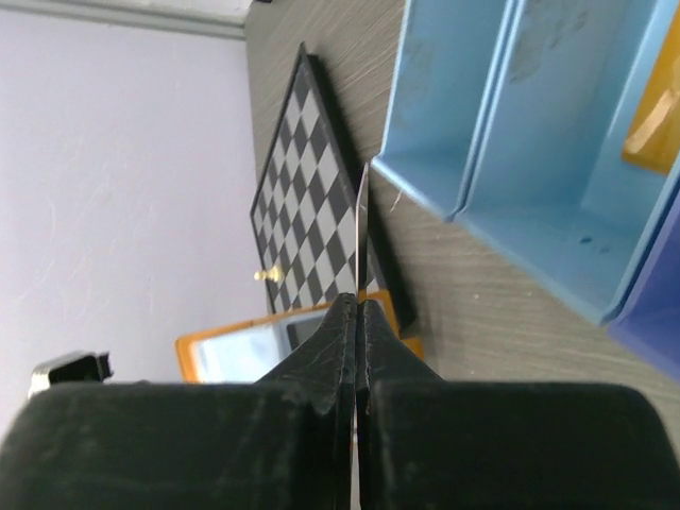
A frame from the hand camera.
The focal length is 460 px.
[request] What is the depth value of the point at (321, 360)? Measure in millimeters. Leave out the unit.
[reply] 92
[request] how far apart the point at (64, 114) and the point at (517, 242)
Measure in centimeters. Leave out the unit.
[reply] 75.2
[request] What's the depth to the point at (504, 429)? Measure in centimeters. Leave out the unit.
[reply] 3.1
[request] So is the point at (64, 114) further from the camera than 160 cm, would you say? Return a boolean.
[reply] False
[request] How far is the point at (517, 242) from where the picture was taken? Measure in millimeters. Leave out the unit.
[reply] 168
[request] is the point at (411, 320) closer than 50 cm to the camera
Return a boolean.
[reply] True
